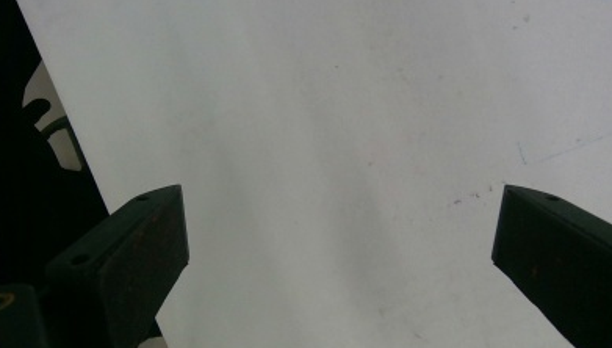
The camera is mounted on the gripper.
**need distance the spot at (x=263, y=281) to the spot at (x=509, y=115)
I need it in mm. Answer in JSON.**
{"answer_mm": 178}

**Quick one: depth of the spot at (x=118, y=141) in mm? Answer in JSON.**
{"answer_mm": 212}

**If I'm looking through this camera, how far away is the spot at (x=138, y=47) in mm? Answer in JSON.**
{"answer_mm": 207}

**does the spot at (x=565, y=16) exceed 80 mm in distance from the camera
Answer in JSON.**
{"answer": true}

